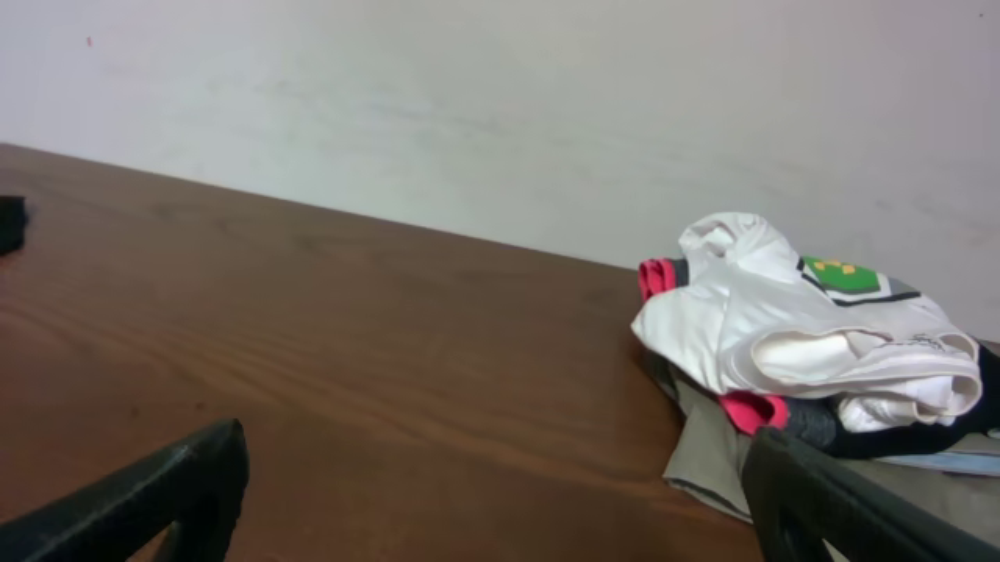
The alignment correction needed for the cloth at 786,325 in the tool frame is 193 millimetres to the right and 97 millimetres down.
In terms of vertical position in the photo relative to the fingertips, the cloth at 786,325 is further up.
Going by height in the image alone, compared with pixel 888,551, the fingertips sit higher.
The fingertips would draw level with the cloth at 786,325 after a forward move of 223 millimetres.
